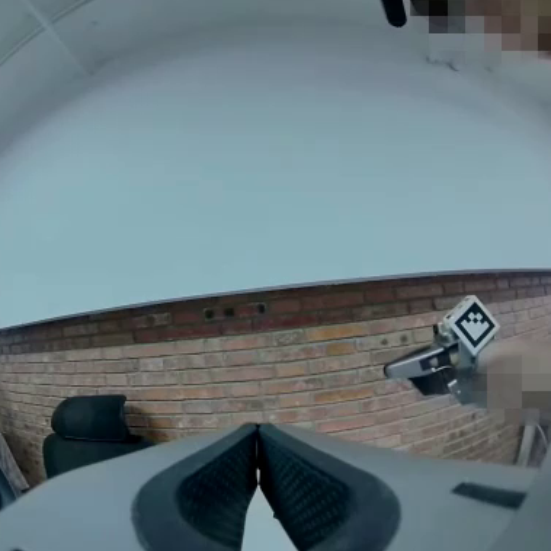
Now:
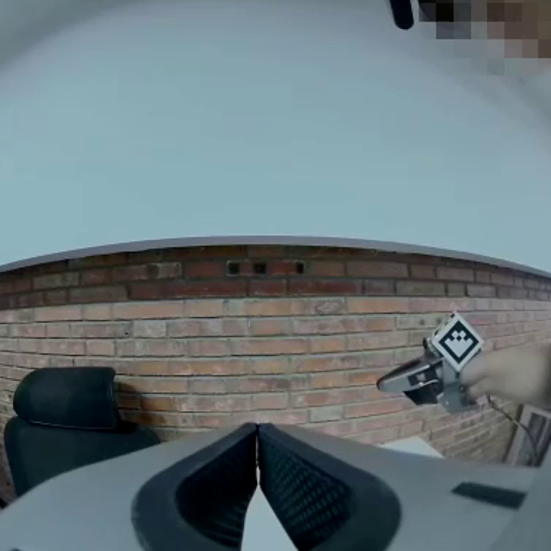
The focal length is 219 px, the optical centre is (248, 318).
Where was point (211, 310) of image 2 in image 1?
[195, 348]
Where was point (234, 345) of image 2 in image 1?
[214, 374]
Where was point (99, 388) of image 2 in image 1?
[114, 410]
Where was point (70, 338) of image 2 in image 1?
[94, 373]
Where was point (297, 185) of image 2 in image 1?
[242, 248]
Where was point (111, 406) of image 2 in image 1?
[122, 423]
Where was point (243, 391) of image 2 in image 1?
[225, 411]
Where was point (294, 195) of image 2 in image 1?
[240, 257]
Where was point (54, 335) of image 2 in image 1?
[82, 371]
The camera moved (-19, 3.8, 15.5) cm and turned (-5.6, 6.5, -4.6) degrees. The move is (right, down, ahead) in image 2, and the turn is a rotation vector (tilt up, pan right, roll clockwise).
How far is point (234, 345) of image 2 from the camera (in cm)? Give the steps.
Same point in image 1: (214, 374)
Lens distortion: small
With the camera's turn undone = (214, 374) rotated by (5.6, -6.5, 4.6) degrees = (185, 349)
Parallax in x = 185 − 234 = -49 px
Pixels from centre = 185 − 248 = -63 px
Depth = (focal length × move right − pixels from centre × move ahead) ÷ parallax = (219 × (-19) − (-63) × 15.5) ÷ (-49) = (-4161 − (-976.5)) ÷ (-49) = -3184.5 ÷ (-49) = 65.0 cm
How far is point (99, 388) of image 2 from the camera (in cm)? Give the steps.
Same point in image 1: (114, 410)
Lens distortion: too large to triangulate
Depth ≈ 48.3 cm
